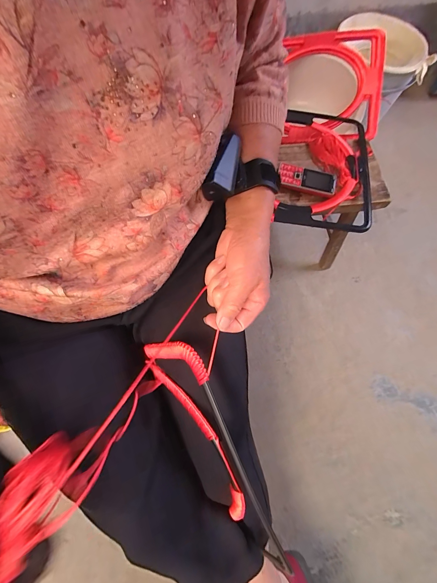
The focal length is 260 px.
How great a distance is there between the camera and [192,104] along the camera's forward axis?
20.0 cm

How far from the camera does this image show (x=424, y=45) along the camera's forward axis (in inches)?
33.59

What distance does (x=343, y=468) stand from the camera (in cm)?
71.9

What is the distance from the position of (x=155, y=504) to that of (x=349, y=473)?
0.653 metres

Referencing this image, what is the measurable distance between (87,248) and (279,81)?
11.28 inches

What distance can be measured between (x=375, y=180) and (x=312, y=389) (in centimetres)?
57.8

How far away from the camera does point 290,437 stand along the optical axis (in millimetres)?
727

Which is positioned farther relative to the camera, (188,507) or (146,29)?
(188,507)

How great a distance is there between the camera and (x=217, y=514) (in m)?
0.366

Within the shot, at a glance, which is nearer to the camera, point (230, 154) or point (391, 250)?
point (230, 154)

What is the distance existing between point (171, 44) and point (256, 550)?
1.952ft

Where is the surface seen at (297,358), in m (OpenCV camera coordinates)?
(0.239, 0.203, 0.799)

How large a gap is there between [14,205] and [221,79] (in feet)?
0.575

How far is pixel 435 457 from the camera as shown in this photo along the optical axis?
0.735m

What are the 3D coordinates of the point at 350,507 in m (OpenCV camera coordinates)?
(0.342, 0.560, 0.686)

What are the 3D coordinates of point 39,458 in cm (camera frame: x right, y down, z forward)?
(-17.3, 16.2, 25.6)

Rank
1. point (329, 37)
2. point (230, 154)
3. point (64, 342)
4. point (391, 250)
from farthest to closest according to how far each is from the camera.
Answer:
point (391, 250) → point (329, 37) → point (64, 342) → point (230, 154)

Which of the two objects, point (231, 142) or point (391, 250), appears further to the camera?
point (391, 250)

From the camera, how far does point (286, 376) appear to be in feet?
2.570

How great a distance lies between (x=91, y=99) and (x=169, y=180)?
7.3cm

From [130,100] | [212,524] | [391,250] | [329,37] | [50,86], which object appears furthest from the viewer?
[391,250]

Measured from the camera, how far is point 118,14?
0.146 m

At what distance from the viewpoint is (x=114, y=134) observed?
0.587ft
